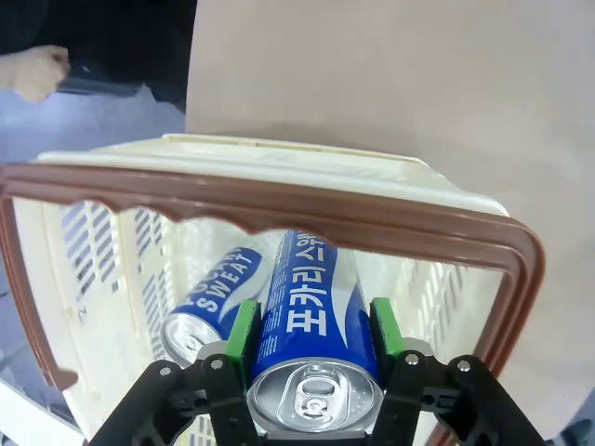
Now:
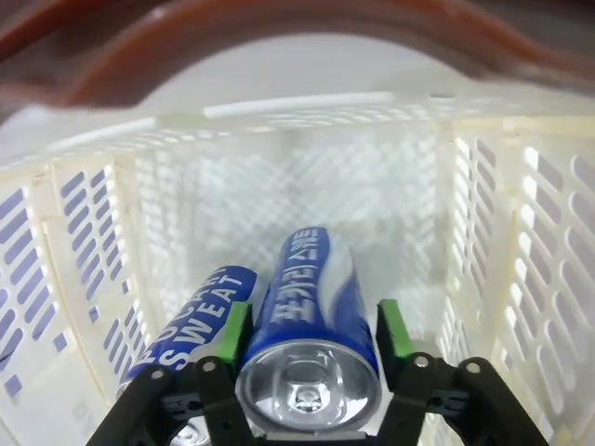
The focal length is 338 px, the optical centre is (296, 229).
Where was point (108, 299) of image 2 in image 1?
[150, 259]
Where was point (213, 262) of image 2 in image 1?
[231, 242]
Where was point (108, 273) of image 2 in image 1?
[153, 240]
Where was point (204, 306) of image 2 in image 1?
[225, 273]
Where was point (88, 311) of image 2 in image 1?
[137, 265]
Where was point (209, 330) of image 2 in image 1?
[229, 290]
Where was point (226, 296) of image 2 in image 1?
[240, 270]
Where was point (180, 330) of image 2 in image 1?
[209, 287]
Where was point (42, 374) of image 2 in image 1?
[101, 307]
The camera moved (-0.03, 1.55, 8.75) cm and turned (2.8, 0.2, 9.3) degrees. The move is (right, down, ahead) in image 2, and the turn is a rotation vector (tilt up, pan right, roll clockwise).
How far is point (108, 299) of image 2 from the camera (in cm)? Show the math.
Match in image 1: (150, 259)
Lens distortion: too large to triangulate
Depth ≈ 20.5 cm
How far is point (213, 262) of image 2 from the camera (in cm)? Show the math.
Match in image 1: (231, 242)
Lens distortion: small
Corrected for the turn = (231, 242) rotated by (-2.8, -0.2, -9.3) degrees = (234, 269)
Disparity in x = 234 - 213 = 21 px
Pixels from centre = 234 - 296 = -62 px
Depth = (focal length · move right - pixels from centre · move ahead) / disparity = (338 · (-0.03) - (-62) · 8.75) / 21 = (-10.14 - (-542.5)) / 21 = 532.36 / 21 = 25.4 cm
